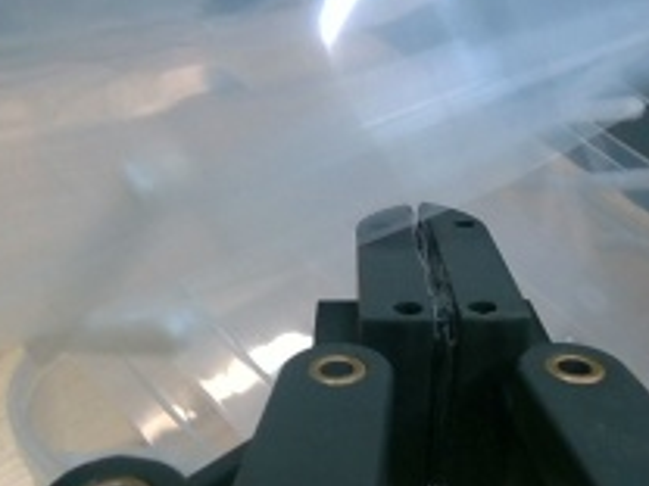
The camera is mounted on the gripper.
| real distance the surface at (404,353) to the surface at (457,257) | 2 cm |
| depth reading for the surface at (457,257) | 10 cm |
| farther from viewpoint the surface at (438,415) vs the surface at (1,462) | the surface at (1,462) |
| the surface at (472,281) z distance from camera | 9 cm |
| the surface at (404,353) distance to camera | 9 cm |
